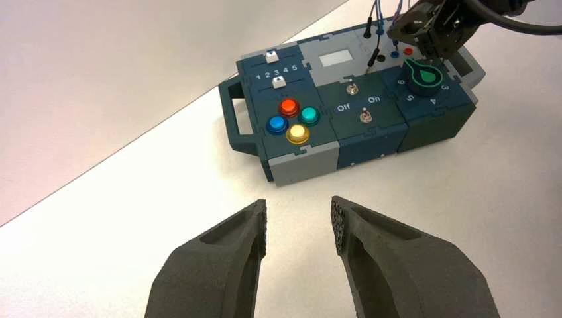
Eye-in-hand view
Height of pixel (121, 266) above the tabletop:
0 mm.
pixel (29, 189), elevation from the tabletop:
38 mm.
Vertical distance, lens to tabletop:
432 mm.
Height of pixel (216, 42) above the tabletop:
87 mm.
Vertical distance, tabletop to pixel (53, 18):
235 mm.
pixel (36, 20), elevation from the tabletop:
241 mm.
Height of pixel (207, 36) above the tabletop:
108 mm.
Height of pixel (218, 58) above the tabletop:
57 mm.
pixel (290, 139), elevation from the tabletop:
91 mm.
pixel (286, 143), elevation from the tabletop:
87 mm.
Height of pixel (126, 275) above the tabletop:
0 mm.
